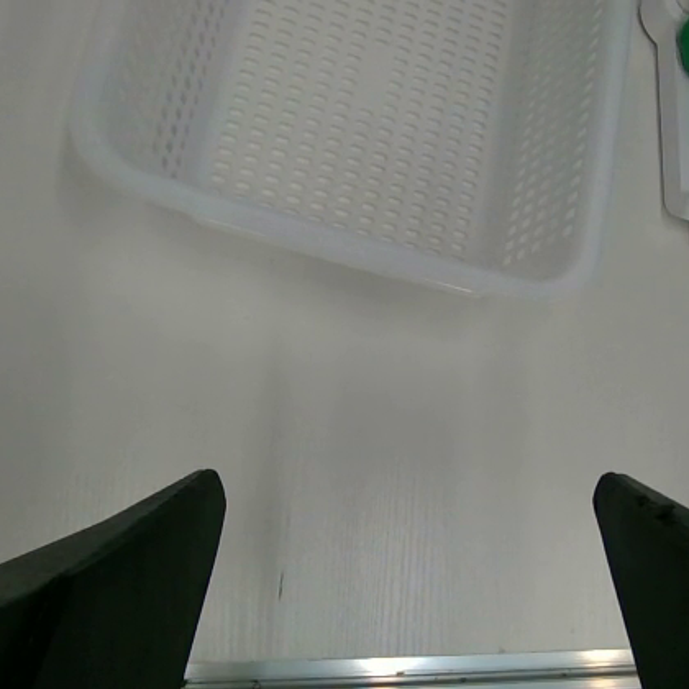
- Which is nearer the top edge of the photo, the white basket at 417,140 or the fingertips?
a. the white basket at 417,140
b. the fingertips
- a
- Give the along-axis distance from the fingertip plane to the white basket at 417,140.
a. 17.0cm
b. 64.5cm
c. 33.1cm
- c
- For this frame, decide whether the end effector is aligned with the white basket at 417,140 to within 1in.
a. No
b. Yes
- a
